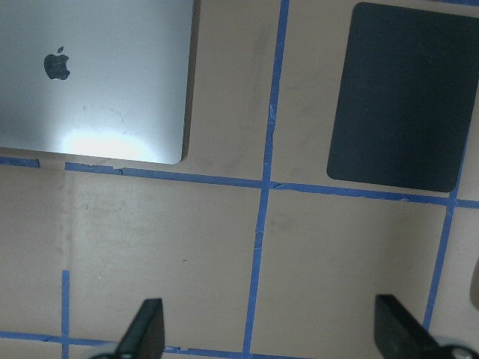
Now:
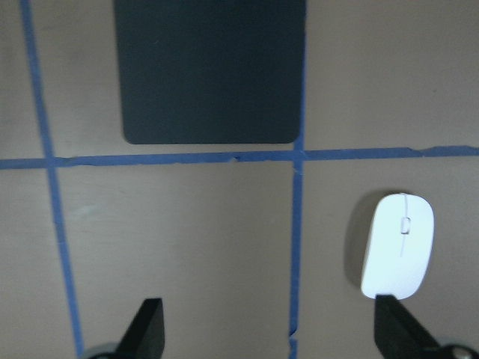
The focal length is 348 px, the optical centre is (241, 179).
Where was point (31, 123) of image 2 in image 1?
[259, 154]
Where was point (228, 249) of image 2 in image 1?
[385, 267]
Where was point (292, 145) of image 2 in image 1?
[448, 194]
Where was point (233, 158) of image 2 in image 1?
[403, 198]
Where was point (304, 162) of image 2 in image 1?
[455, 208]
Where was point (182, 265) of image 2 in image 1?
[346, 276]
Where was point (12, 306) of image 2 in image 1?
[200, 295]
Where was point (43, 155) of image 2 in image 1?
[260, 178]
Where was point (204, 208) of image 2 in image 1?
[374, 233]
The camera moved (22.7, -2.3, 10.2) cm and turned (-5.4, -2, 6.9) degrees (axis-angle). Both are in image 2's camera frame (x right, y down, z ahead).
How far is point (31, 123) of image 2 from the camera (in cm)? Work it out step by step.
Same point in image 1: (259, 154)
Lens distortion: small
With the camera's turn undone = (259, 154) rotated by (5.4, 2, -6.9) degrees = (266, 118)
Shift in x = 266 - 31 = 235 px
Pixels from centre = 266 - 241 = 25 px
Depth = (focal length * move right - pixels from centre * move ahead) / shift = (348 * 22.7 - 25 * 10.2) / 235 = (7899.6 - 255) / 235 = 7644.6 / 235 = 32.5 cm
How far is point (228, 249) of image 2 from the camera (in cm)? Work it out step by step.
Same point in image 1: (385, 267)
Lens distortion: small
With the camera's turn undone = (385, 267) rotated by (5.4, 2, -6.9) degrees = (404, 215)
Shift in x = 404 - 228 = 176 px
Pixels from centre = 404 - 241 = 163 px
Depth = (focal length * move right - pixels from centre * move ahead) / shift = (348 * 22.7 - 163 * 10.2) / 176 = (7899.6 - 1662.6) / 176 = 6237 / 176 = 35.4 cm
